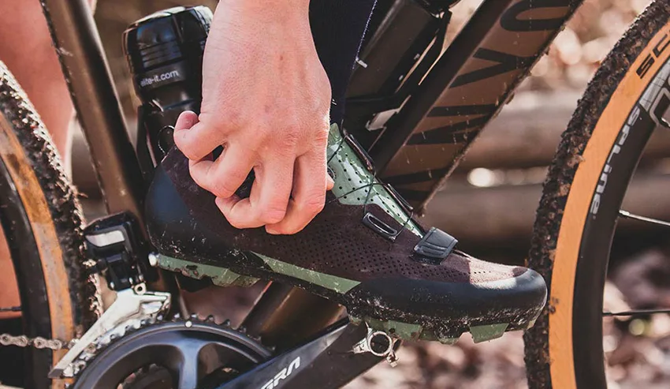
The breadth of the black buckle on shoe at [435, 246] is about 23 mm.
Based on the photo, the length of the black bottle cap at [166, 37] is estimated at 66 mm.
Measured end to end, the shoe toe cap at [459, 297] is approximately 130 mm.
